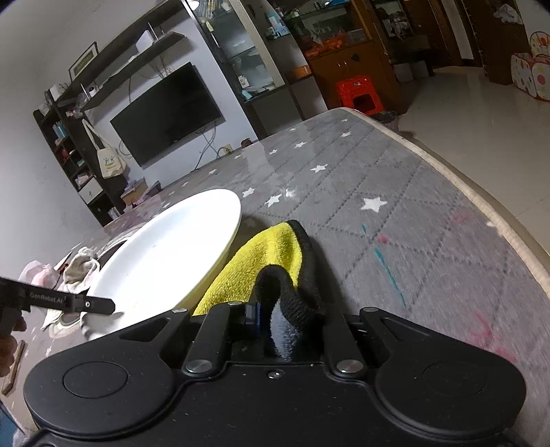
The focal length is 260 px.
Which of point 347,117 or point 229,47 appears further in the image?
point 229,47

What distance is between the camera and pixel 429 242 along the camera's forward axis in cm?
15.7

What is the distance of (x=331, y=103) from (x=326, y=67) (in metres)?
0.34

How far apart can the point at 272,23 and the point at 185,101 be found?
1.05 metres

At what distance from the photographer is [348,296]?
0.16 m

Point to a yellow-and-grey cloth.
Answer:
(272, 254)

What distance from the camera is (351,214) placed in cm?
22.4

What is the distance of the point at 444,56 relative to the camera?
2.95 metres

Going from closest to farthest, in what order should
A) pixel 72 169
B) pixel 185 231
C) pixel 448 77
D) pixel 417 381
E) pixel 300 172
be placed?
pixel 417 381, pixel 185 231, pixel 300 172, pixel 72 169, pixel 448 77

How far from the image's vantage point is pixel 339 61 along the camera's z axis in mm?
1881

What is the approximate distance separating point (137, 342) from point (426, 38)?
15.777ft

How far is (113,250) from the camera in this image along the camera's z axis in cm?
49.3

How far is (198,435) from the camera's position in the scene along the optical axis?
34 mm

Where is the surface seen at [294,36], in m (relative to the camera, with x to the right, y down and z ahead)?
(0.167, -1.662, 1.776)

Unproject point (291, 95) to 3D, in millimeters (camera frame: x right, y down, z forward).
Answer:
(128, -1027, 1802)

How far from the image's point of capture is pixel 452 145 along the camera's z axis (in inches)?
55.99

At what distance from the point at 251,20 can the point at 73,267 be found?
191.7cm

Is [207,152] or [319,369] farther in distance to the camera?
[207,152]
